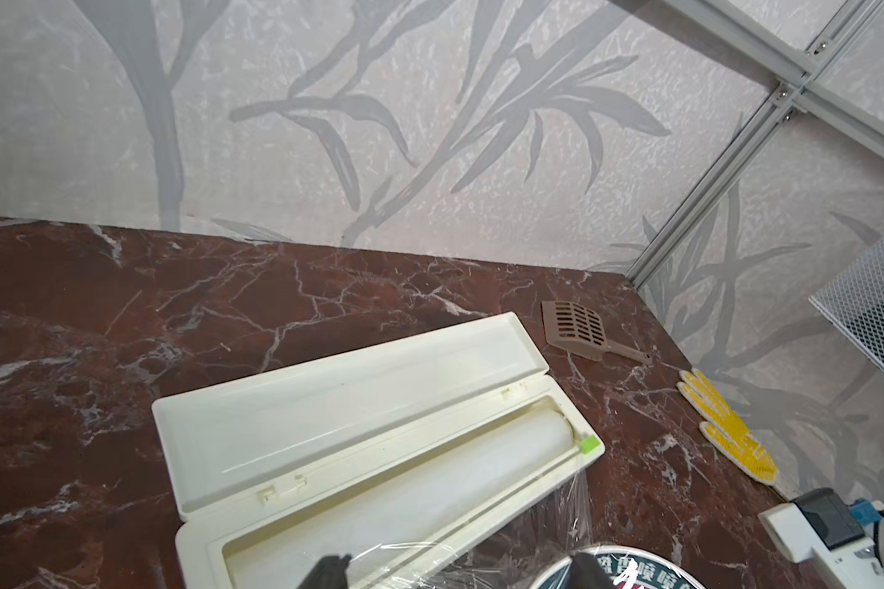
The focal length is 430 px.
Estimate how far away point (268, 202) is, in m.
0.515
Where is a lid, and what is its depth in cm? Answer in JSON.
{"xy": [477, 351], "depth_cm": 43.2}
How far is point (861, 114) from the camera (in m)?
0.582
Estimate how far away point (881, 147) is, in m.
0.563
